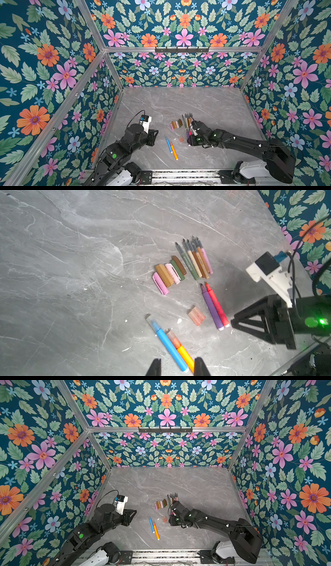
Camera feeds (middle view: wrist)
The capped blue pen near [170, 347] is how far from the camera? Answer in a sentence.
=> The capped blue pen near [170, 347] sits about 30.4 centimeters away.
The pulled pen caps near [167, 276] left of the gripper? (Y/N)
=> Y
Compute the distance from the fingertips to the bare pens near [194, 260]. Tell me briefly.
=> Around 34.5 centimeters to the bare pens near [194, 260].
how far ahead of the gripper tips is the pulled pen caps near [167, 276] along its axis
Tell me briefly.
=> About 27.3 centimeters, forward only.
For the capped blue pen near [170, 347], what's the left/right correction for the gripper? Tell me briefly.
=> Something like 1.4 centimeters left.
